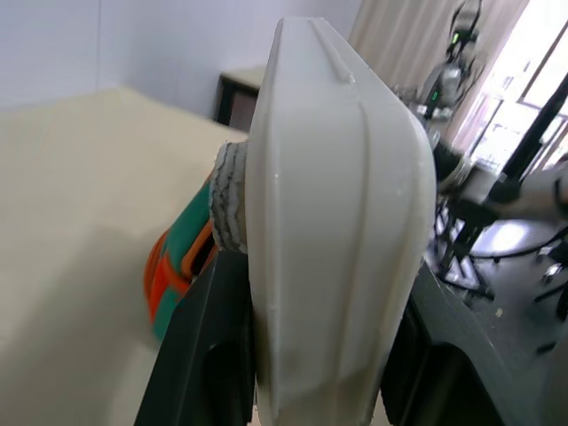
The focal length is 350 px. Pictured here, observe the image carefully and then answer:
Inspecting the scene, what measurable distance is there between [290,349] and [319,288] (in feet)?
0.041

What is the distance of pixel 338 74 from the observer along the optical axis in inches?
2.77

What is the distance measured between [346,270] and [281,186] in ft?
0.054

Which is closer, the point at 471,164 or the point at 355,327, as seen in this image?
the point at 355,327

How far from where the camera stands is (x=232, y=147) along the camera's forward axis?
10.3cm

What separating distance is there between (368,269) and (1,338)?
34.0cm

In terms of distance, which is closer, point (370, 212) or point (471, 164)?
point (370, 212)

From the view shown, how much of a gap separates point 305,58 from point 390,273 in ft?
0.168

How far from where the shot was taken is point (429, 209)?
5.4cm

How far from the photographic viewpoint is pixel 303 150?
54 mm

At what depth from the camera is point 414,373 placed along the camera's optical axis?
2.32 inches

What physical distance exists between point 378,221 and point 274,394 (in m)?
0.038

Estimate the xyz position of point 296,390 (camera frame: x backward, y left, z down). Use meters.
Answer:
(-0.064, -0.002, 0.032)

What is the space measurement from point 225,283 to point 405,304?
3.3 centimetres

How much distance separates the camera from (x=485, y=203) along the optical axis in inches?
16.30

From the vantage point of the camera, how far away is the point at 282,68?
72mm

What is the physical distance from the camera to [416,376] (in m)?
0.059

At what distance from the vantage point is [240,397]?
62mm

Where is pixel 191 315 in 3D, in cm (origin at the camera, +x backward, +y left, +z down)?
(-6.3, 1.7, 1.8)

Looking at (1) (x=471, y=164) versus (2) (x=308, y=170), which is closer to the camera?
(2) (x=308, y=170)

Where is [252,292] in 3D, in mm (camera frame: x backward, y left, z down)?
(-61, 6, 14)
